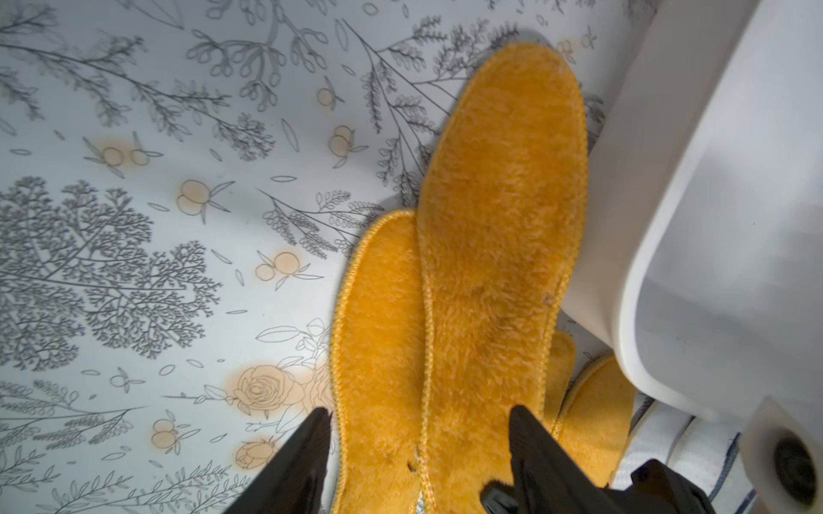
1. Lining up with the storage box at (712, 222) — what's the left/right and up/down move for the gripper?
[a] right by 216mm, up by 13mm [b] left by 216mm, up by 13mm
a
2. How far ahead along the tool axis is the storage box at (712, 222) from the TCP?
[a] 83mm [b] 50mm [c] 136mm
c
